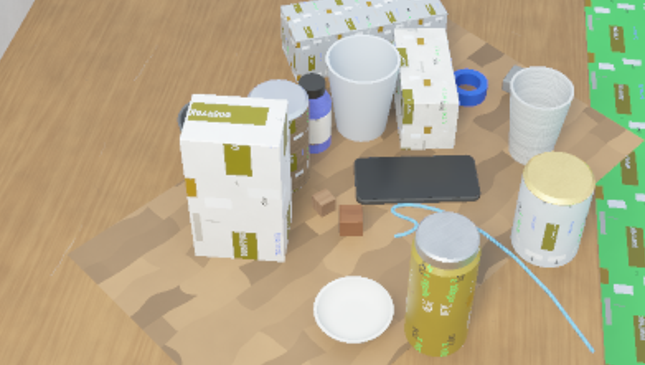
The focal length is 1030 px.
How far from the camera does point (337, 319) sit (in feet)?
3.448

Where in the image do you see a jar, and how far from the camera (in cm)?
(441, 283), 93.1 cm

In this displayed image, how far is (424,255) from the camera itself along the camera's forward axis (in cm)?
92.0

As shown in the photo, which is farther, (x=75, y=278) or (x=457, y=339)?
(x=75, y=278)

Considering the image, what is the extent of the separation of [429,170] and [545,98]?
0.527 feet

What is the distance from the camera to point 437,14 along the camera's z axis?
1278 mm

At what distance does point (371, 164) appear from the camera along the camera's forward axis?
46.77 inches

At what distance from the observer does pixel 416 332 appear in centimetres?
100.4

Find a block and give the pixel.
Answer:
[350,220]

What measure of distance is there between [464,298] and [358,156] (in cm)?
30.1

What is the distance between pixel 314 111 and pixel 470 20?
0.333 metres

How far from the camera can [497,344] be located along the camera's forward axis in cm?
103.4

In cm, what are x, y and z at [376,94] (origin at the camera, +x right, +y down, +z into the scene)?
(6.2, -9.9, 115.8)

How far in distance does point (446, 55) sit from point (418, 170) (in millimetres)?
147

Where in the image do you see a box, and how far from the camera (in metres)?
(238,175), 1.011 metres

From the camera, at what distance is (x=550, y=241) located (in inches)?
41.70

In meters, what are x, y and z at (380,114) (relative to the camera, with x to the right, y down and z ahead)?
(0.067, -0.078, 1.193)

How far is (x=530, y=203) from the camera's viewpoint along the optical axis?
3.408 ft
